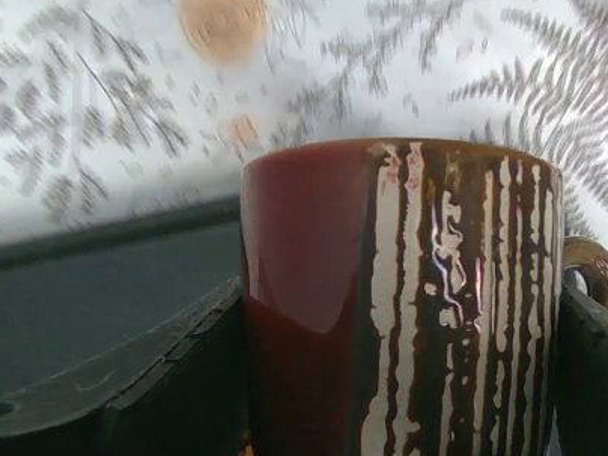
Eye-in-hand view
Input: between the point at (282, 0) and the point at (562, 208) which is further from camera
Output: point at (282, 0)
Input: From the camera, how far is the point at (202, 184) in meters? Number only.
Output: 0.321
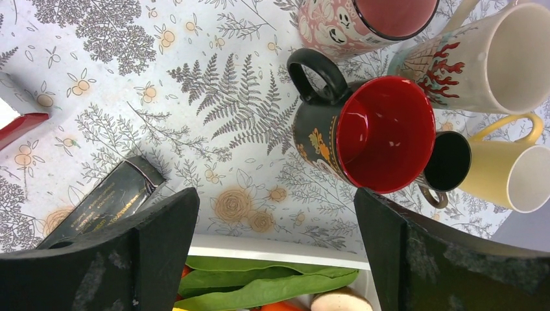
Input: between the point at (242, 290) and the point at (176, 292) which is further from camera
Output: point at (242, 290)
Input: From the camera, how far is the point at (525, 30) in meters? Number only.
Output: 0.258
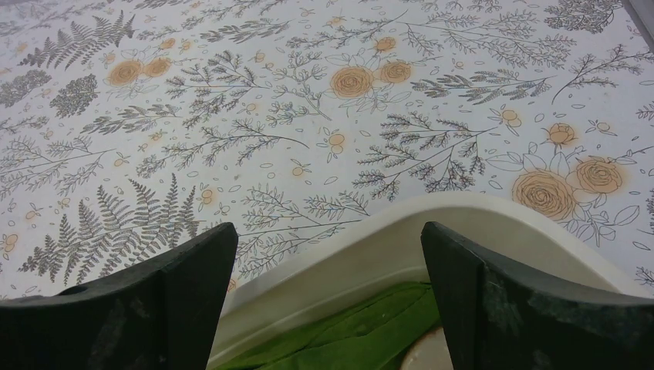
Input: between the point at (212, 334) and the point at (382, 268) which is further from camera
Output: point at (382, 268)
Input: From the camera, how far is the point at (170, 281) in meters? Number only.
Output: 0.090
